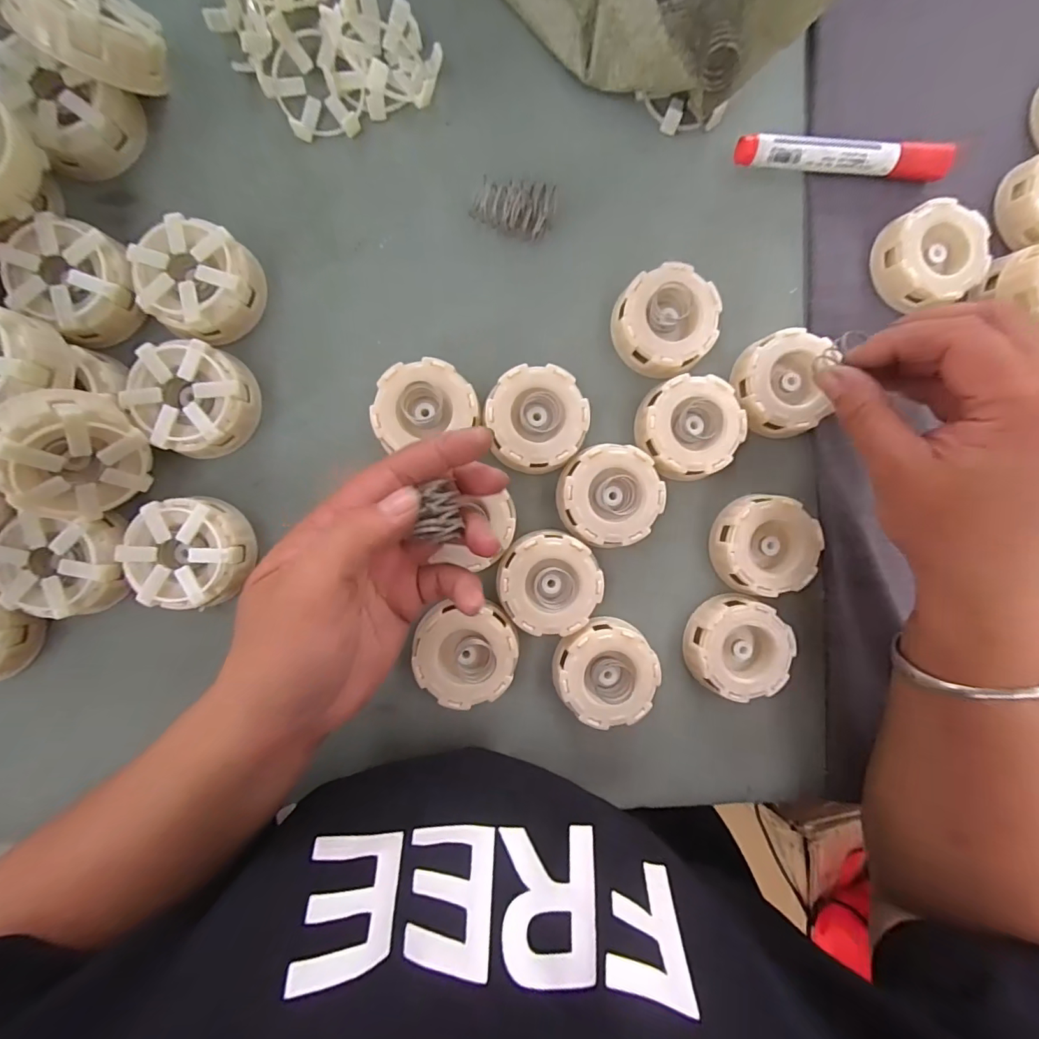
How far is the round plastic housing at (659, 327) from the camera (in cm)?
28.4
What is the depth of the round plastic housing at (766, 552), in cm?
29.3
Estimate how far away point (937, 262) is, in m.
0.275
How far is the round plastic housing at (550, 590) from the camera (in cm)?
28.4
